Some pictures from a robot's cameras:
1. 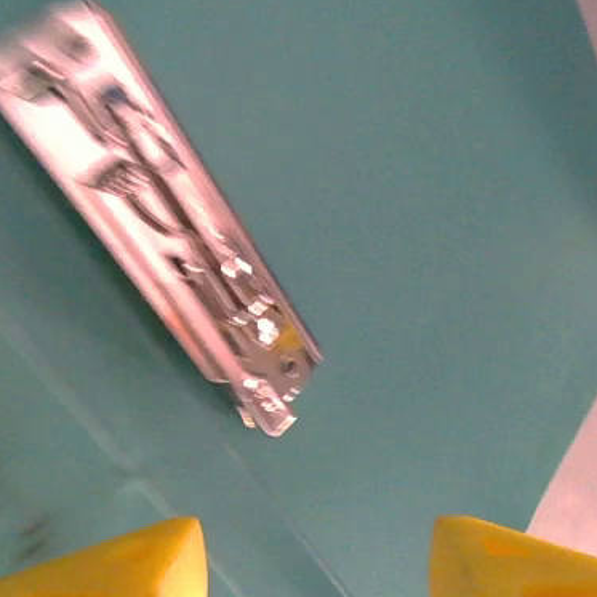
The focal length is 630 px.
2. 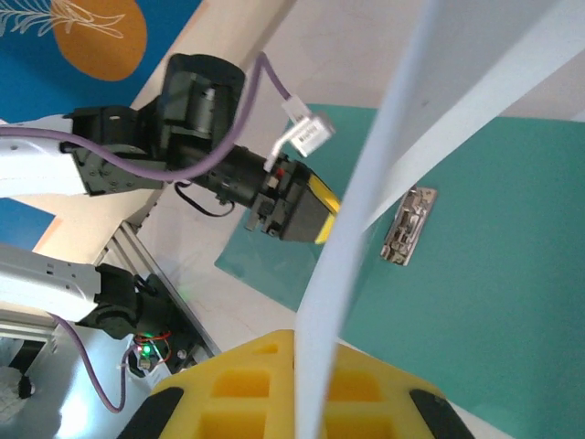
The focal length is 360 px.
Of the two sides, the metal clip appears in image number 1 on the left.
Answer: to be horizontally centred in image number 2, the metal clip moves left.
